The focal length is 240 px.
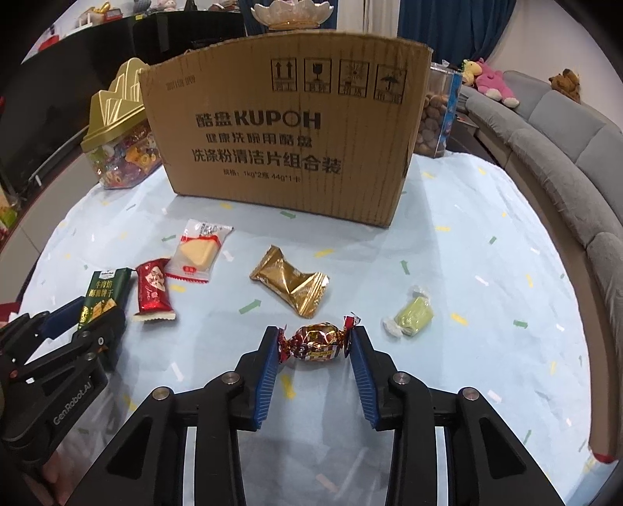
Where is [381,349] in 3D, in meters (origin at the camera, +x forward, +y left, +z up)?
(0.138, -0.041, -0.050)

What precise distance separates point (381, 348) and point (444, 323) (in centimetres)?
5.1

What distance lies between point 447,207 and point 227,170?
223 millimetres

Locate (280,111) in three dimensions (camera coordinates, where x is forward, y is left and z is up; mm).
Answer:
(136, 24, 106)

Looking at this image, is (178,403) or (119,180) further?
(119,180)

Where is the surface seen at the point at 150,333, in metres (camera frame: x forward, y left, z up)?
(0.139, 0.119, -0.047)

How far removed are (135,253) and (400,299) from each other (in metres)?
0.236

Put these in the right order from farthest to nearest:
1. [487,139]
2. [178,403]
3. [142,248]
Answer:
[487,139] → [142,248] → [178,403]

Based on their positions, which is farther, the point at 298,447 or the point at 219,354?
the point at 219,354

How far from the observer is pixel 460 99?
1181mm

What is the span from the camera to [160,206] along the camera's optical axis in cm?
22.5

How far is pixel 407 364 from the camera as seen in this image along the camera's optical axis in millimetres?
131

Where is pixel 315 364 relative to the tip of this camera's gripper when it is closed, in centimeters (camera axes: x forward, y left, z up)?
(0.4, 0.1, -2.0)

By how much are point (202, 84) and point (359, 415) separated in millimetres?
243

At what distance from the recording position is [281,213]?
211 millimetres

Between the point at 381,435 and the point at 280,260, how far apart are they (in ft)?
0.426

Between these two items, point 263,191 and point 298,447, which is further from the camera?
point 263,191

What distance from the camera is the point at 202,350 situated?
0.444ft

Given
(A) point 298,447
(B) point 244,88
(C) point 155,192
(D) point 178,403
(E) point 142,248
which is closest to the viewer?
(D) point 178,403

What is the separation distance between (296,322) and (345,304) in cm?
3.4

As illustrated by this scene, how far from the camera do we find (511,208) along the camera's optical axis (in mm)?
232

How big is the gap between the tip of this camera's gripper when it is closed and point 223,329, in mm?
63

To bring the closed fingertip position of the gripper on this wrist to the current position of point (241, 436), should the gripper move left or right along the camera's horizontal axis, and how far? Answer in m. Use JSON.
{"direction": "left", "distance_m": 0.042}

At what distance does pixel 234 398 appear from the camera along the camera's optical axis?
2.64 inches

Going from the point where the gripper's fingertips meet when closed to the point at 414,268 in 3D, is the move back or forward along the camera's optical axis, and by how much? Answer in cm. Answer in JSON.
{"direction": "forward", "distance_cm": 4.6}

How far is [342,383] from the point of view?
0.412 feet

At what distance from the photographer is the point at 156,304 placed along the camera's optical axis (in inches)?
5.42
